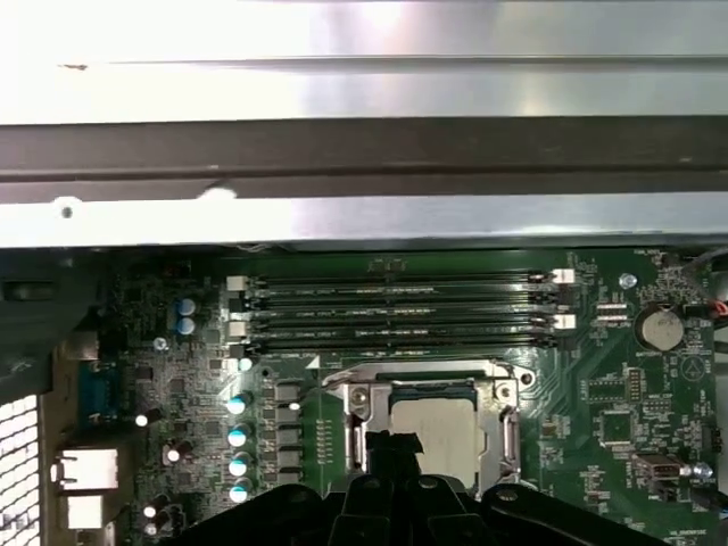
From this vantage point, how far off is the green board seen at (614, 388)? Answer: 22.1 cm
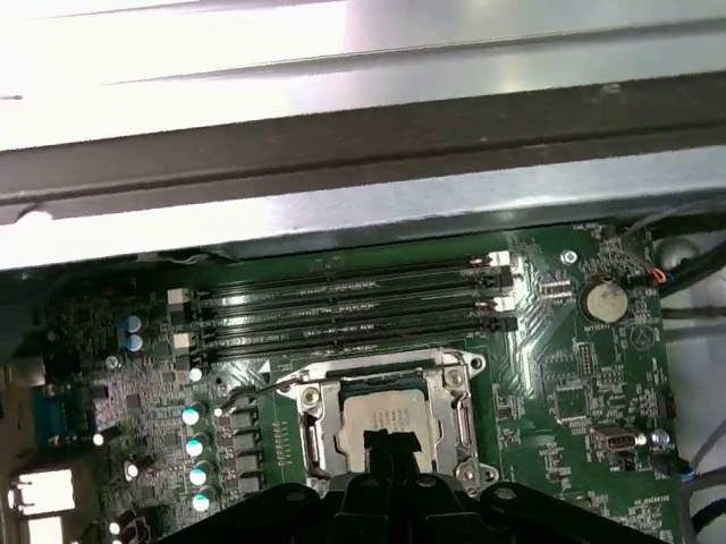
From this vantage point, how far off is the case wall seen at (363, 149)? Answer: 7.1 cm
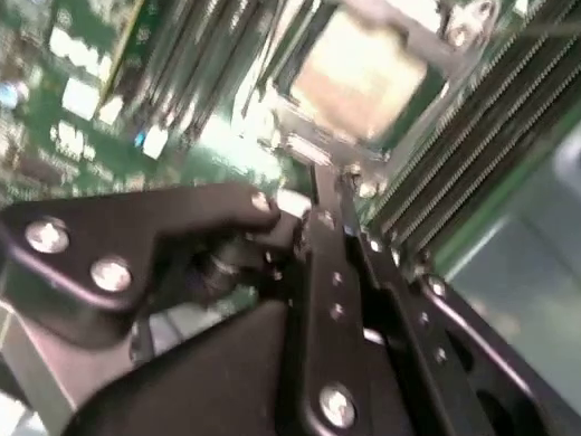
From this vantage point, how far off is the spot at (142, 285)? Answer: 7.0 cm
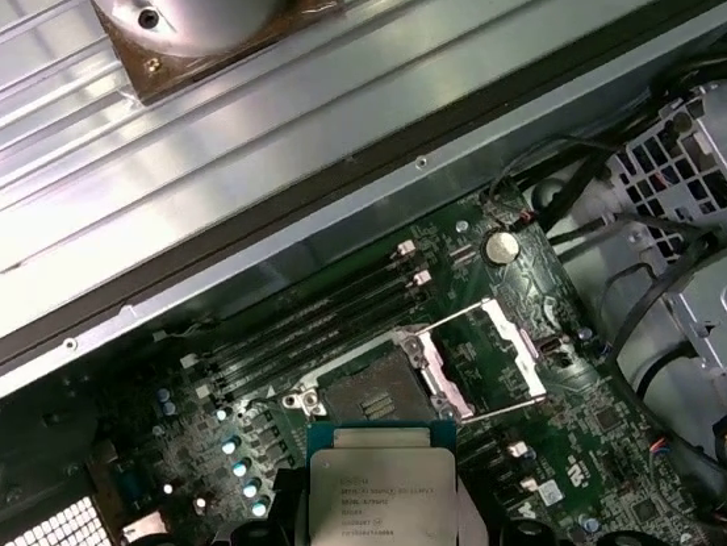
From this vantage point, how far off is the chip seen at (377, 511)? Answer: 14.5 cm
